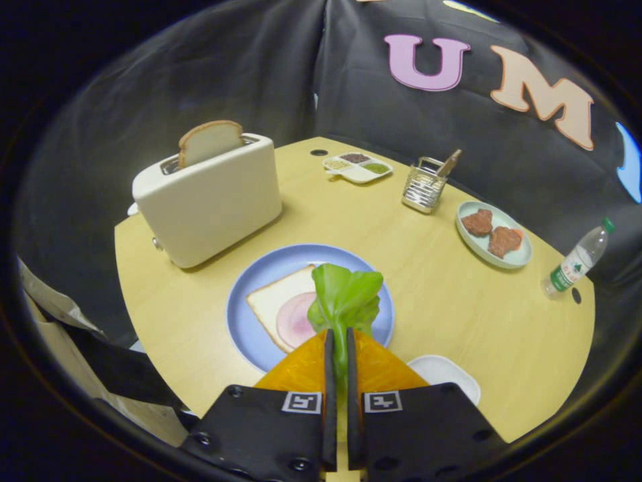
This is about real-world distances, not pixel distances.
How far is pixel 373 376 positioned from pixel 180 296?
1.059ft

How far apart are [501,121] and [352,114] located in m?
0.553

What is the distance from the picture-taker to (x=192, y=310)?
10.67 inches

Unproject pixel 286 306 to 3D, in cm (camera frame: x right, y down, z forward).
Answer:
(-4.3, 9.0, 25.4)

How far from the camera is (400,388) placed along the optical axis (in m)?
0.068

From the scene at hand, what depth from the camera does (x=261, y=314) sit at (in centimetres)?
24.6

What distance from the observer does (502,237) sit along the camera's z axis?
356 mm

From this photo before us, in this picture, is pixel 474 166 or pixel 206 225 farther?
pixel 474 166

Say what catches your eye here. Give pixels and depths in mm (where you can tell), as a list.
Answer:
- white toaster (208, 201): 270 mm
- bread slice (274, 301): 259 mm
- leafy greens (345, 298): 149 mm
- wire utensil holder (424, 185)
- small divided condiment dish (358, 168): 542 mm
- white tray (445, 375): 192 mm

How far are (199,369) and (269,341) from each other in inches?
4.63

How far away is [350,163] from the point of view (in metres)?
0.565

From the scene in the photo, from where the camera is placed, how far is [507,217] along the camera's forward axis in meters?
0.401

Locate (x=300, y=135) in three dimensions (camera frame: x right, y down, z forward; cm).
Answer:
(-10.4, -54.5, 88.5)

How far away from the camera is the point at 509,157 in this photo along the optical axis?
410 mm

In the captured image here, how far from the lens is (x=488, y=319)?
0.820 ft

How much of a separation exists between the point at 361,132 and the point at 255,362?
877 mm

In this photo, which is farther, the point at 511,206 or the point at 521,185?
the point at 511,206

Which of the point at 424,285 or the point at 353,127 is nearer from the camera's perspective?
the point at 424,285
